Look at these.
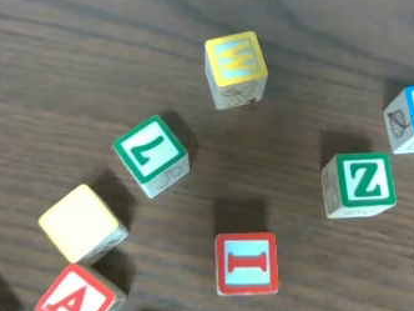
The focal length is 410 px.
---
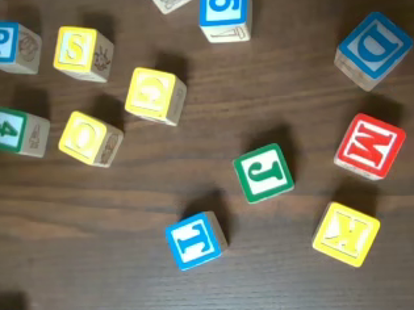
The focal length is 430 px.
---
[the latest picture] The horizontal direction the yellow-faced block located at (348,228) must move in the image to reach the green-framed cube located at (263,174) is left.
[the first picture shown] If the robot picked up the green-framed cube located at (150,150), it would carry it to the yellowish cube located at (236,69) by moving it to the right in the frame.
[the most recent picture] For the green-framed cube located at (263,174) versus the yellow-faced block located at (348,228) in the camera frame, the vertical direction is up.
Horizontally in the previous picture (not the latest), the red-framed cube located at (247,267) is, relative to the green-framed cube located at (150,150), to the right.
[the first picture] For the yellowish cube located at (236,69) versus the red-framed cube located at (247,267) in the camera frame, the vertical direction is up.
